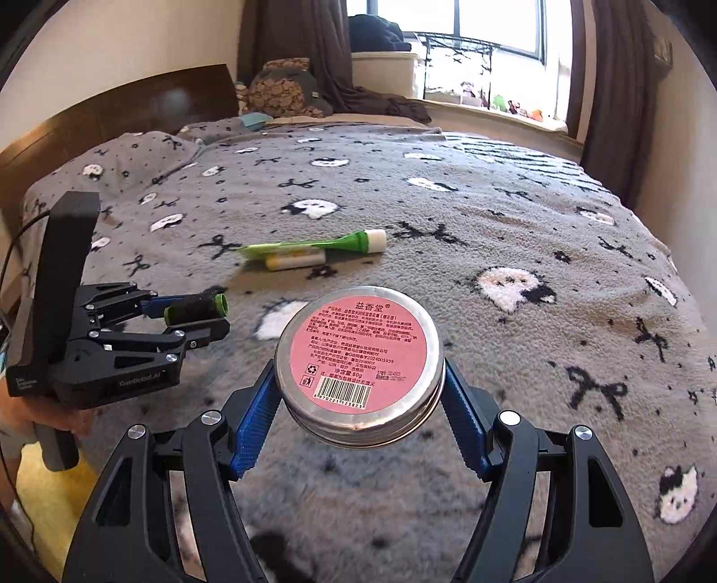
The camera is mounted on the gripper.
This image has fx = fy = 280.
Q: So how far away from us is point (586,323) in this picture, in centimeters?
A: 21.7
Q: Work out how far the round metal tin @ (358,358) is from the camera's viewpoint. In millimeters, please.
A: 97
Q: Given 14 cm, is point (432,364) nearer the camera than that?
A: Yes.
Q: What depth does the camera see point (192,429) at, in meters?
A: 0.065
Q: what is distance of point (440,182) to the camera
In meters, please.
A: 0.482
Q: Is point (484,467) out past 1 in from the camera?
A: Yes.
